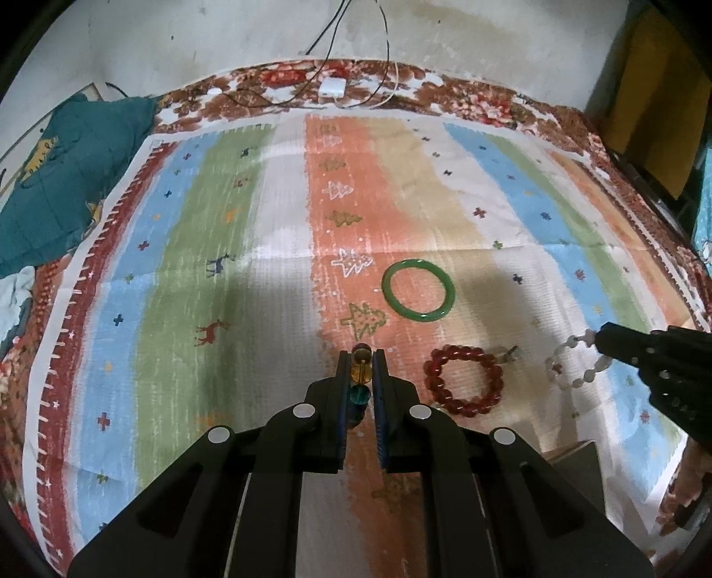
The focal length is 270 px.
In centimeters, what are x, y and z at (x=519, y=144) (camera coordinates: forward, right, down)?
(56.4, 42.4, -40.0)

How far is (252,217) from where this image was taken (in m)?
0.311

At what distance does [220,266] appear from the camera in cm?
26.5

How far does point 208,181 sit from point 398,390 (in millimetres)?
422

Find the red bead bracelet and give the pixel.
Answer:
(463,380)

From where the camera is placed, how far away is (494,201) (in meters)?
0.379

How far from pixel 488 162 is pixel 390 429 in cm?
55.1

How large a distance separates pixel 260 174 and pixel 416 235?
9.77 inches

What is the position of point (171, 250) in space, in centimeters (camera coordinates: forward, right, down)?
(27.4, -23.1, -5.3)

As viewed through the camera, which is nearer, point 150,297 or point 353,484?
point 353,484

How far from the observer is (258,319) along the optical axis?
23.7 cm

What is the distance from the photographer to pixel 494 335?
24.9 centimetres

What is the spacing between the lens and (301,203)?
1.090ft

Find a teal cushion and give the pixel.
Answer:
(66, 177)

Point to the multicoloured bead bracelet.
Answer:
(360,373)

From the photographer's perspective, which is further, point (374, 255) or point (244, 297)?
point (374, 255)

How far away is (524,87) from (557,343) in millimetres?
1099

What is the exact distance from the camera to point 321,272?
0.897 feet

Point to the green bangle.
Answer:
(418, 290)

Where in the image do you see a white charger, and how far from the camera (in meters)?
(331,86), 0.601 meters

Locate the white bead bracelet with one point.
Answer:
[574, 364]

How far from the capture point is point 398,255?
0.296 m

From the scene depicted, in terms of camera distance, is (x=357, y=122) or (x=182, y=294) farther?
(x=357, y=122)
